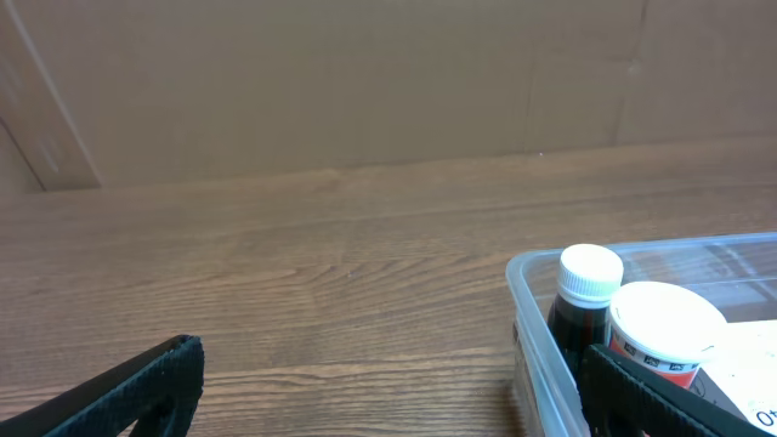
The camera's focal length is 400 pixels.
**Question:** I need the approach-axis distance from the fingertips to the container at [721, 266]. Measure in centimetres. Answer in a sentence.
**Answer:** The gripper's remaining advance to be level with the container at [721, 266] is 13.1cm.

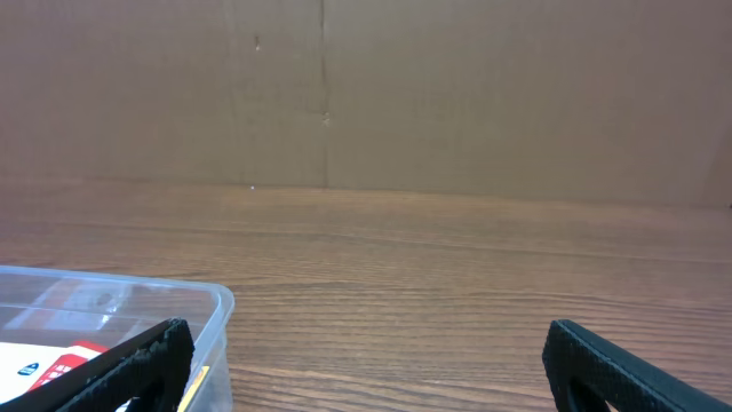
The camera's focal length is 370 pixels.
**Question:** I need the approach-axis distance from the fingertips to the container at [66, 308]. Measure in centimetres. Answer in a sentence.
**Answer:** The gripper's remaining advance to be level with the container at [66, 308] is 14.1cm.

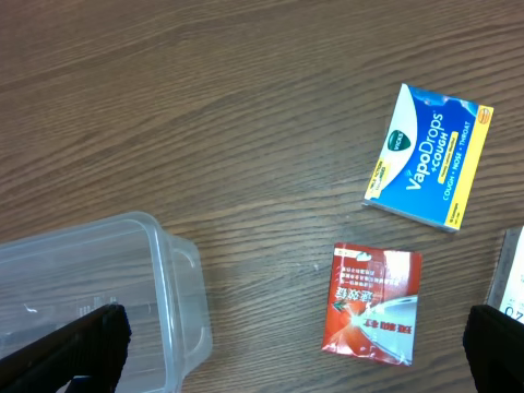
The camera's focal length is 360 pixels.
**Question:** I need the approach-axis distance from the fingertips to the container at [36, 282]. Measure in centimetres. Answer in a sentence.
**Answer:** The gripper's remaining advance to be level with the container at [36, 282] is 21.5cm.

